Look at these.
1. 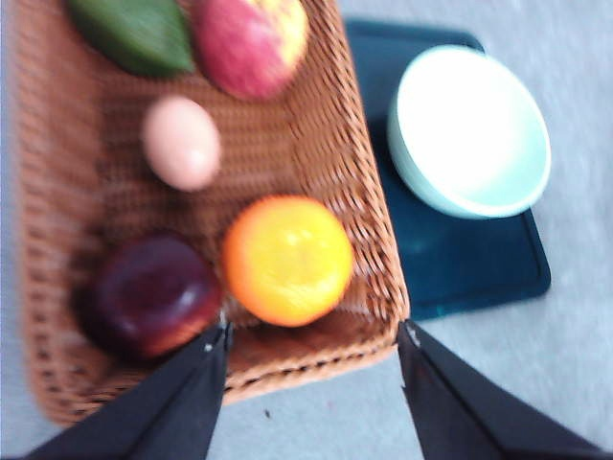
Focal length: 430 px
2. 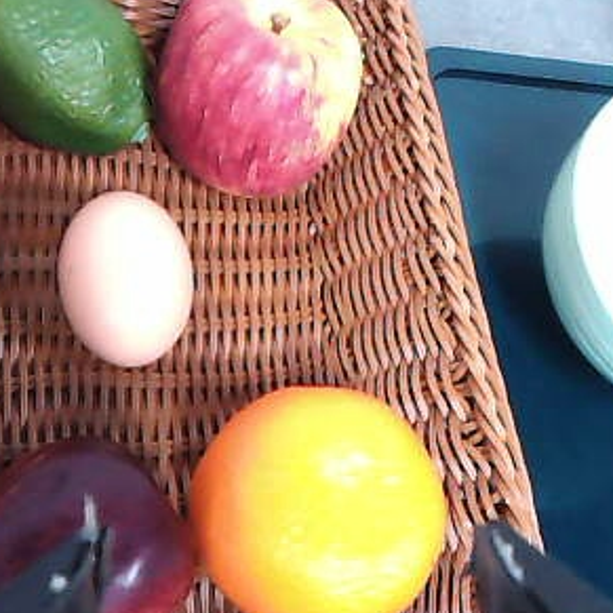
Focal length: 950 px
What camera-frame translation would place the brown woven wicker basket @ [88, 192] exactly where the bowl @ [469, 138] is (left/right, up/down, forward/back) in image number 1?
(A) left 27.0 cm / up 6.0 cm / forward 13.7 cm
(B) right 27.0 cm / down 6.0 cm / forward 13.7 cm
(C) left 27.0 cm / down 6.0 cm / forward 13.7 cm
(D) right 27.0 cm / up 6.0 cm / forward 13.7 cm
(D) right 27.0 cm / up 6.0 cm / forward 13.7 cm
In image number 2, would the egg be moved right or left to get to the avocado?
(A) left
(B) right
(A) left
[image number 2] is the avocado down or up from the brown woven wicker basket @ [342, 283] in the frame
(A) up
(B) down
(A) up
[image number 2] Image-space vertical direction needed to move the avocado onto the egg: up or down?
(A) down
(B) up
(A) down
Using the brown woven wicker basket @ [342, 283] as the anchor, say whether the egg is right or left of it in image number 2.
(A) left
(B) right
(A) left
